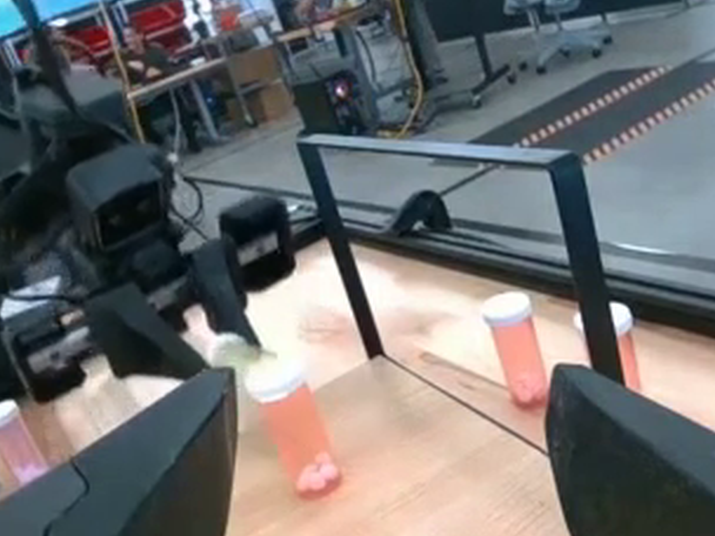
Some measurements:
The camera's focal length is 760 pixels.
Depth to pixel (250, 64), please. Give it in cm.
465.8 centimetres

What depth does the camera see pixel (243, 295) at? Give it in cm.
46.3 centimetres

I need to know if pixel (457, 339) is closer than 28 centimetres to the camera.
No

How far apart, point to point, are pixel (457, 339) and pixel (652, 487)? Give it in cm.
47.5 centimetres

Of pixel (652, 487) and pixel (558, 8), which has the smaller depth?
Pixel (652, 487)

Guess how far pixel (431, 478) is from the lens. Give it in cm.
34.8 centimetres

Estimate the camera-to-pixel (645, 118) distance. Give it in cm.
321.9 centimetres

